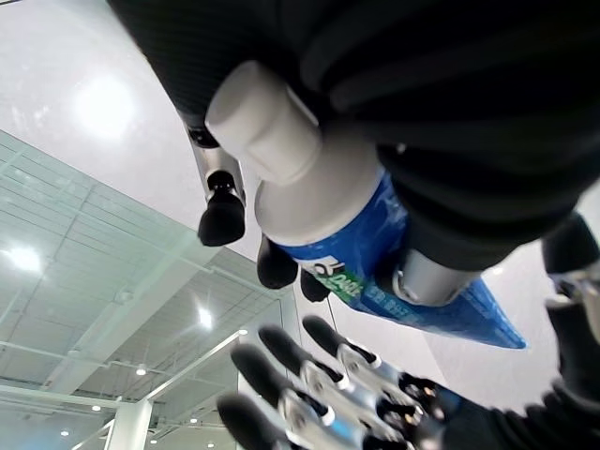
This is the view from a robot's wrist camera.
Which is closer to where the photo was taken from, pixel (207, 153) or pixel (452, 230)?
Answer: pixel (452, 230)
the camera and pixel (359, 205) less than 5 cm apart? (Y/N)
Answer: N
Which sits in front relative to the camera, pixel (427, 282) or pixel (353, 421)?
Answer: pixel (427, 282)
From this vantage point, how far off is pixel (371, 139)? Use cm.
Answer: 6.1 cm
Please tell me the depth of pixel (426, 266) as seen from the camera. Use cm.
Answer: 9.0 cm
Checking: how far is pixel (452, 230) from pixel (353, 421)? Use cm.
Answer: 22.1 cm
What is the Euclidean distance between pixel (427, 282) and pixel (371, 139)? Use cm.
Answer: 5.6 cm
